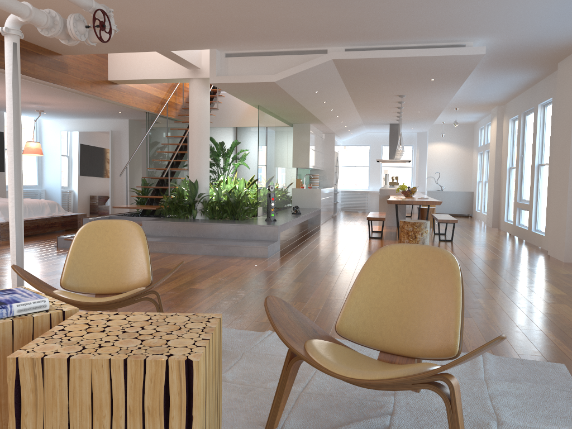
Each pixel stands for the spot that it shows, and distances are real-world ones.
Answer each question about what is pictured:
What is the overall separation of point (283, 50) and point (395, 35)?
147 cm

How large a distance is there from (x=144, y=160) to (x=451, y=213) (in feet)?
28.9

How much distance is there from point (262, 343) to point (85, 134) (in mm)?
10086

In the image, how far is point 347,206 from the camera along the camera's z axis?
16062mm

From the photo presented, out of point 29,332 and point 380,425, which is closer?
point 29,332

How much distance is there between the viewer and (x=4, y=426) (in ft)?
5.78

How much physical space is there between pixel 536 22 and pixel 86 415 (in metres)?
5.56

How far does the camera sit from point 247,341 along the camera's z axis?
10.3ft

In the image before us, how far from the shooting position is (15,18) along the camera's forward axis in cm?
380

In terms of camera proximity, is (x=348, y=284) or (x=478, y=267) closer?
(x=348, y=284)

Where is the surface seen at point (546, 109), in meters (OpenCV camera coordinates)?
(4.32, -1.74, 8.21)

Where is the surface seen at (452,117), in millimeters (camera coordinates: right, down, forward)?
(4388, -2559, 13079)

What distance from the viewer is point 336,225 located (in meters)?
11.0

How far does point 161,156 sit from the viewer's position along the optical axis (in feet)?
33.5

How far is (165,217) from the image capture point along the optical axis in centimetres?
839

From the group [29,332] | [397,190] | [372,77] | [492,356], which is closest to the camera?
[29,332]

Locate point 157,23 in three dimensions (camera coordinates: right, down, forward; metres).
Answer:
(-1.41, -2.09, 5.44)

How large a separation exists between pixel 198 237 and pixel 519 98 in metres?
6.70

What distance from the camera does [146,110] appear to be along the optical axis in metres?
9.32

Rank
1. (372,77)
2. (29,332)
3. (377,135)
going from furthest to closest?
1. (377,135)
2. (372,77)
3. (29,332)

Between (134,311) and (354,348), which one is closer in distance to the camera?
(354,348)

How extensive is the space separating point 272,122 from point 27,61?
4329mm

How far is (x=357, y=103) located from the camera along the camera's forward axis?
975 centimetres
